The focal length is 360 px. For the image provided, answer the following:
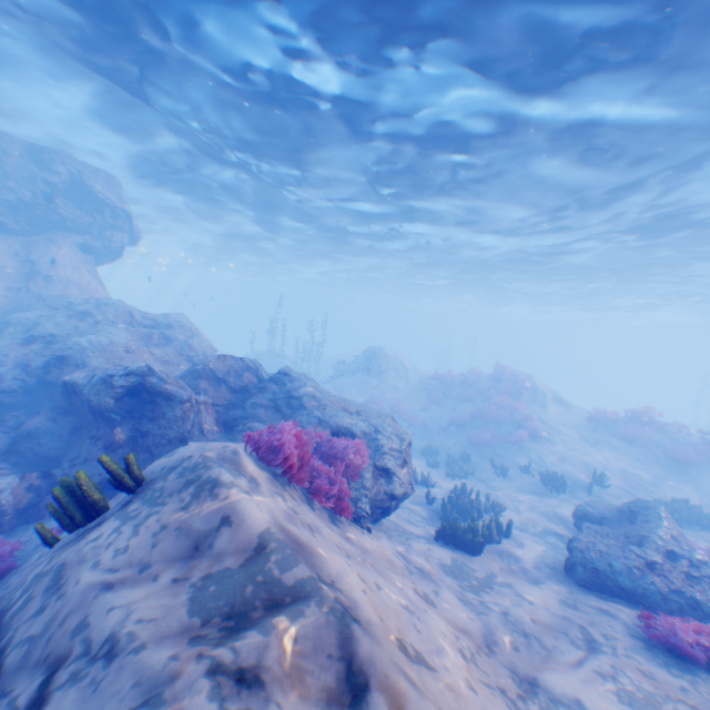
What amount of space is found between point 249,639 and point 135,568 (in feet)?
5.66

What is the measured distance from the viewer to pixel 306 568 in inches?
138

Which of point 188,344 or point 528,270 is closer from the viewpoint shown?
point 188,344

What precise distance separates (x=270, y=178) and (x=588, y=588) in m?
19.7

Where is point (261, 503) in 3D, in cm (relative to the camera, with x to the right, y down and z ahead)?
(-114, 181, 433)

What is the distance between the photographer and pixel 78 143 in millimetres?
16766

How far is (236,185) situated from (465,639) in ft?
69.9

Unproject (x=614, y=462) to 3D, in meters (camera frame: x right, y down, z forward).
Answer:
(12.47, 5.15, 17.09)

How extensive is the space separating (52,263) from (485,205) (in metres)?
21.1

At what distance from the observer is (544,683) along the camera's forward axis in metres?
4.60

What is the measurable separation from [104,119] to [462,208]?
53.9 feet

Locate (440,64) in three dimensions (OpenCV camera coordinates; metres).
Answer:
(2.29, -7.73, 9.46)

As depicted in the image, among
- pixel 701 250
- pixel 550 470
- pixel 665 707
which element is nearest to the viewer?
pixel 665 707

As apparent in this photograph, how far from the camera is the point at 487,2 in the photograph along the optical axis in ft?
25.0

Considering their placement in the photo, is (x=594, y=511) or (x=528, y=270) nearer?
(x=594, y=511)

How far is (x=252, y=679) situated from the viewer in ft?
7.61

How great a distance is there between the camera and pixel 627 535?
9039 millimetres

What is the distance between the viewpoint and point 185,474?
463 cm

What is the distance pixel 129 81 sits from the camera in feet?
38.5

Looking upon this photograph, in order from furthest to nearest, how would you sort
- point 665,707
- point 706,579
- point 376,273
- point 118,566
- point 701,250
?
1. point 376,273
2. point 701,250
3. point 706,579
4. point 665,707
5. point 118,566

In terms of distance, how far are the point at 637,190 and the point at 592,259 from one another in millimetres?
11233

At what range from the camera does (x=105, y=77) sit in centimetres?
1166

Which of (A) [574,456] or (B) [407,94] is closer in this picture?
(B) [407,94]
